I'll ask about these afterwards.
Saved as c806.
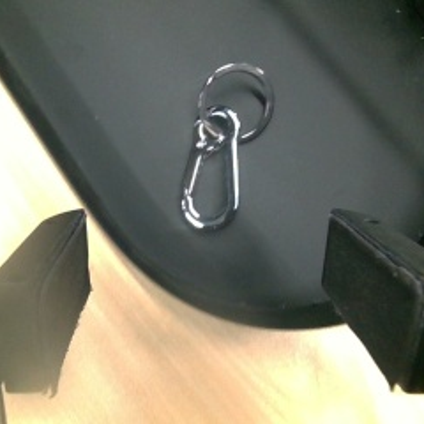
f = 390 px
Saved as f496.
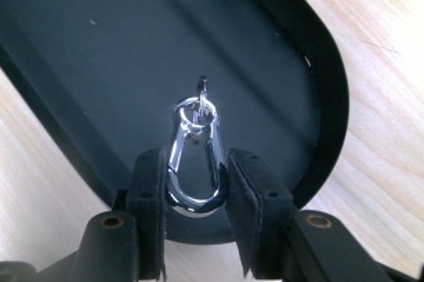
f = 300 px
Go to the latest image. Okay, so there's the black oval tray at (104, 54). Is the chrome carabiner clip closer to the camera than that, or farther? closer
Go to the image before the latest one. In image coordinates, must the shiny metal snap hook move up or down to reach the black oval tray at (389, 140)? down
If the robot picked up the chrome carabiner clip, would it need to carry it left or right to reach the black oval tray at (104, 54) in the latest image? left
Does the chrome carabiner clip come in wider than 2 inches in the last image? nope
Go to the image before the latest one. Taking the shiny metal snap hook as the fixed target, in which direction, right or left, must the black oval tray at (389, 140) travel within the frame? left
